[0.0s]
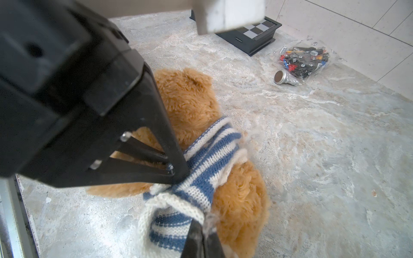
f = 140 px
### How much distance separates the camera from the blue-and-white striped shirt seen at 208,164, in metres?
Approx. 0.112 meters

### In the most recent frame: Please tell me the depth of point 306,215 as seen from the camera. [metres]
Approx. 0.211 meters

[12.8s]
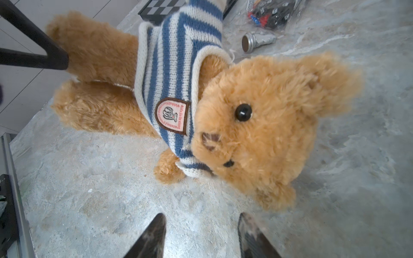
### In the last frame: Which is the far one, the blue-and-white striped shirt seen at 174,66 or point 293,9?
Point 293,9

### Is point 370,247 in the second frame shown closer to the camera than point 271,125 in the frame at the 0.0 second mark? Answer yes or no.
Yes

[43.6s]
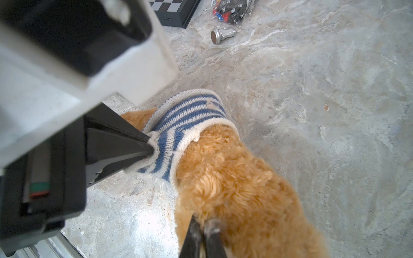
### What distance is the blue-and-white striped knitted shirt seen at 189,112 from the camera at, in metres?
Approx. 0.150 meters

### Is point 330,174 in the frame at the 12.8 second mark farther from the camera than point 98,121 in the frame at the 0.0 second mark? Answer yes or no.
Yes

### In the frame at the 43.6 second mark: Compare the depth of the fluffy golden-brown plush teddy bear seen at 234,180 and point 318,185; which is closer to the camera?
The fluffy golden-brown plush teddy bear seen at 234,180

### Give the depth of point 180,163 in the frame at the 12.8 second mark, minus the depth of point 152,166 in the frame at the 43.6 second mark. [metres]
0.023 meters

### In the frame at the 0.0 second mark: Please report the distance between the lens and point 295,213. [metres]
Approx. 0.212 meters

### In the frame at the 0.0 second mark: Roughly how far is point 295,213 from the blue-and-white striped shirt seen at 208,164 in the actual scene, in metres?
Approx. 0.186 meters

